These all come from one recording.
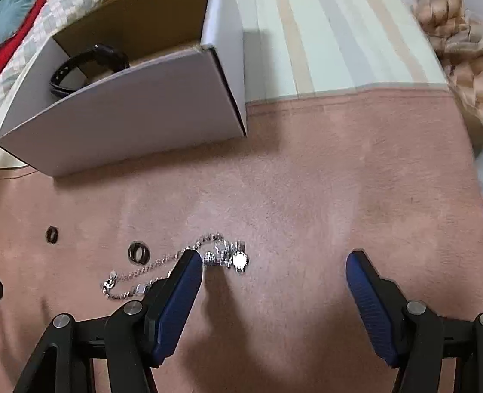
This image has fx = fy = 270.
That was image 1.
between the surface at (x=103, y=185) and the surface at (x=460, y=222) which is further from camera the surface at (x=103, y=185)
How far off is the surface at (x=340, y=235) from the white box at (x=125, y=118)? about 5.0 inches
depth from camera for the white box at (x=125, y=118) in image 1 about 5.1 inches
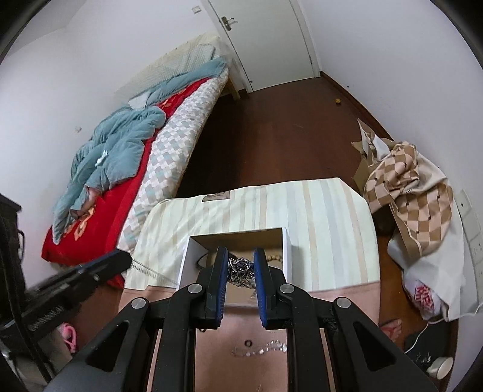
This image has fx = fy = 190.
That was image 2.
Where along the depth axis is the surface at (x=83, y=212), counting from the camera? about 28.1 inches
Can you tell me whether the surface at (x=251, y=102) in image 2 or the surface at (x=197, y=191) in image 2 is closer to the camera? the surface at (x=197, y=191) in image 2
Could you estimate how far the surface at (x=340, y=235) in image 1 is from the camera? about 4.8 inches
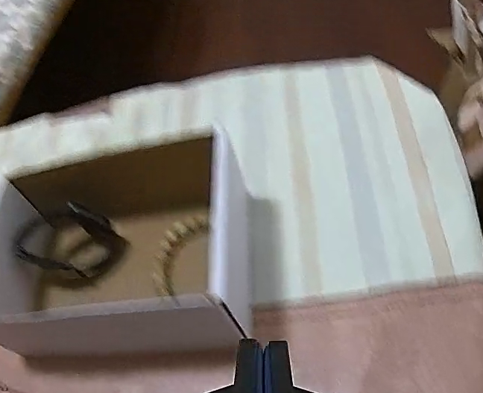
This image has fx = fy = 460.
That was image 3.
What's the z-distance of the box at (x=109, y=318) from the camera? about 9.1 inches
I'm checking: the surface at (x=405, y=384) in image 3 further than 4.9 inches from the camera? yes
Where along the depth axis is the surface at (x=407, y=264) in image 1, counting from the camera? about 4.3 inches
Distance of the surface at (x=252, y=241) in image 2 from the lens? about 12.5 inches
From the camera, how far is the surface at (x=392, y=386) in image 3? about 9.1 inches
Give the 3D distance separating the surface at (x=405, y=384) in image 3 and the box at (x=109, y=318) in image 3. about 6.6 inches
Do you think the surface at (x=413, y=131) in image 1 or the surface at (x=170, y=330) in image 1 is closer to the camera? the surface at (x=170, y=330) in image 1
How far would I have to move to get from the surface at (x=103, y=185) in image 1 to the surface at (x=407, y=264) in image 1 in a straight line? about 7.6 inches
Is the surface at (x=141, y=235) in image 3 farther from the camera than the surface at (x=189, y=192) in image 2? no
